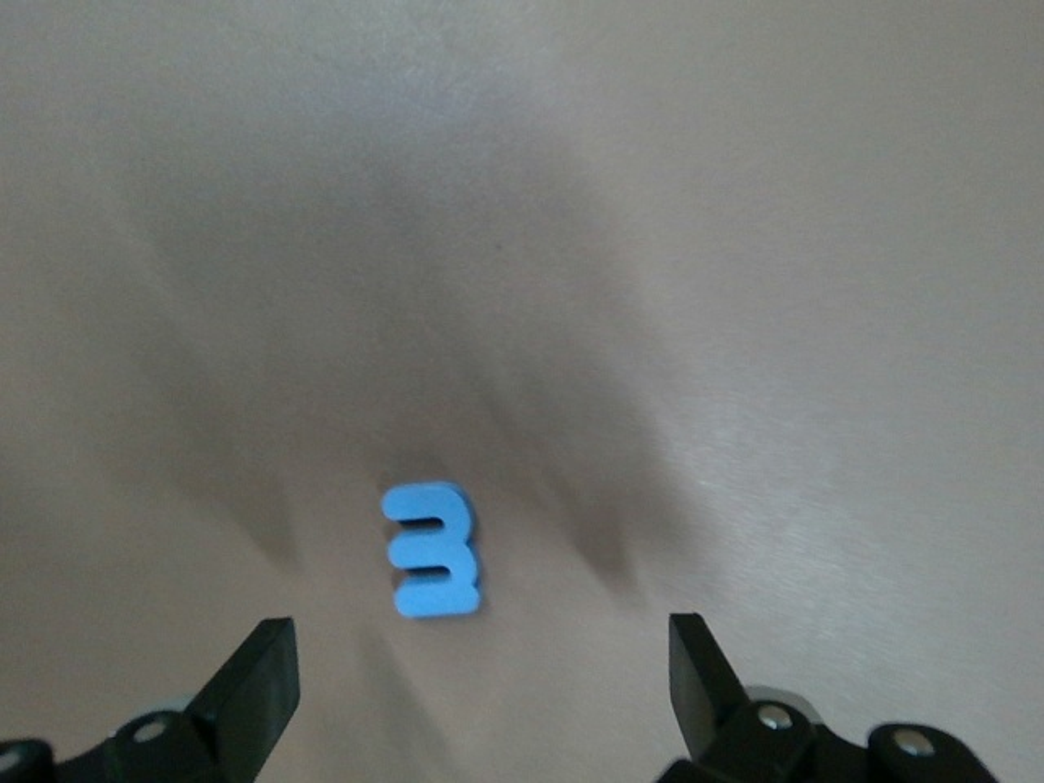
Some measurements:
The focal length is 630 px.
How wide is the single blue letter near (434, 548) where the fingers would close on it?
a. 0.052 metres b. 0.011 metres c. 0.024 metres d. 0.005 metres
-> c
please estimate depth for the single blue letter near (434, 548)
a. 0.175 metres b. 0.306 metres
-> a
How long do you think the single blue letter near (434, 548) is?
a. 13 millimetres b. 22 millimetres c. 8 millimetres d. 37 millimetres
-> d
